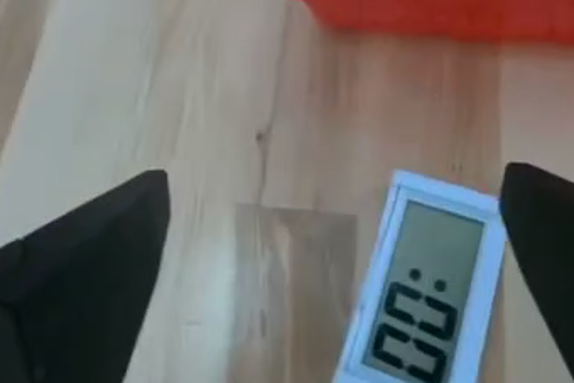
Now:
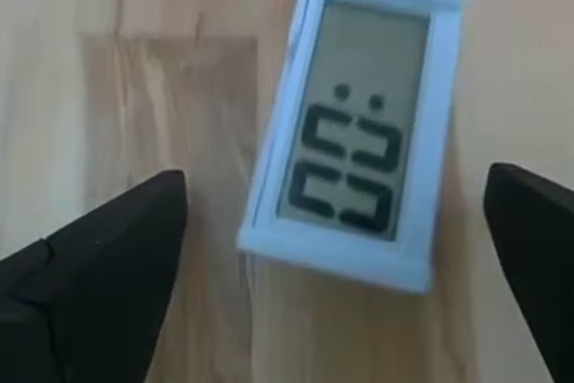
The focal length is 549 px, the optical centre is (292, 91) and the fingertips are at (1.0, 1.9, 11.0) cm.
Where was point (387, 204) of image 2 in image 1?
[442, 365]
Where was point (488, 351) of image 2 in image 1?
out of view
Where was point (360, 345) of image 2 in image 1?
out of view
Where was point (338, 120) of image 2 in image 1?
[411, 296]
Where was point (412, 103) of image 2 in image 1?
[466, 289]
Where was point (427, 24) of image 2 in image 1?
[482, 228]
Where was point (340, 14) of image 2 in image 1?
[417, 214]
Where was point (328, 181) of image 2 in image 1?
[400, 341]
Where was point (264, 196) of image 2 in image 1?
[354, 348]
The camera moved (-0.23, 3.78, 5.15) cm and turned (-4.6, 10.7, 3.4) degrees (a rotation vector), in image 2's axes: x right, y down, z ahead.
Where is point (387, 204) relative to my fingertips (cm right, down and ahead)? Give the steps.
In image 1: (442, 365)
Lens distortion: small
With the camera's turn undone = (442, 365) rotated by (4.6, -10.7, -3.4) degrees = (346, 298)
Shift in y = 298 - 204 = 94 px
Pixels from centre = 298 - 91 = 207 px
Depth = (focal length × move down - pixels from centre × move ahead) / shift = (549 × 3.78 - 207 × 5.15) / 94 = (2075.22 - 1066.05) / 94 = 1009.17 / 94 = 10.7 cm
Right of the camera = (x - centre x) × depth / focal length = (387 - 292) × 10.7 / 549 = 1.9 cm
Down from the camera = (y - centre y) × depth / focal length = (204 - 91) × 10.7 / 549 = 2.2 cm
From the fingertips = (right, down, depth) - fingertips = (1.9, 2.2, 10.7) - (1.0, 1.9, 11.0) = (0.9, 0.3, -0.3) cm
If I closed now, would that point be between the fingertips? yes
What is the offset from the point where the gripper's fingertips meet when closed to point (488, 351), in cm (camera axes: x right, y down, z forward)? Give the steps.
In image 1: out of view, so can't triangulate
Depth by eye ≈ 10.8 cm
Right of the camera = (x - centre x) × depth / focal length = (488 - 292) × 10.8 / 549 = 3.9 cm
Down from the camera = (y - centre y) × depth / focal length = (351 - 91) × 10.8 / 549 = 5.1 cm
From the fingertips = (right, down, depth) - fingertips = (3.9, 5.1, 10.8) - (1.0, 1.9, 11.0) = (2.9, 3.2, -0.2) cm
If I closed now, would that point be between the fingertips? no
